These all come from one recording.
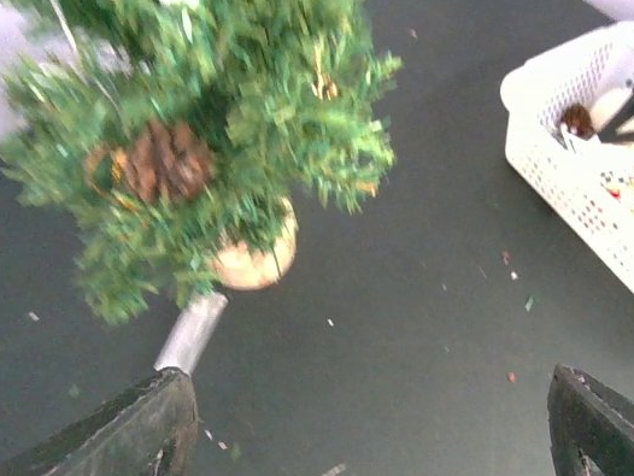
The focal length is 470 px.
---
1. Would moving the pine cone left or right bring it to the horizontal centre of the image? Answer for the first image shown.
Right
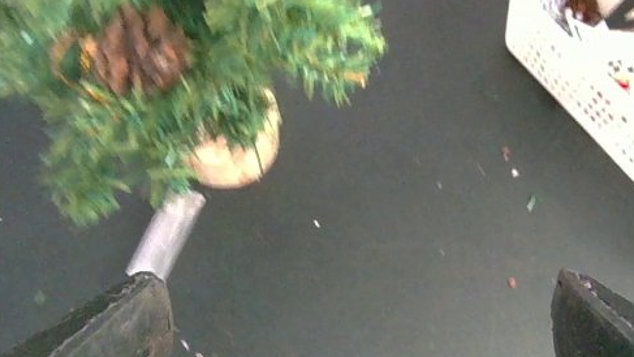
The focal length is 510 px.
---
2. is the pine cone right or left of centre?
Left
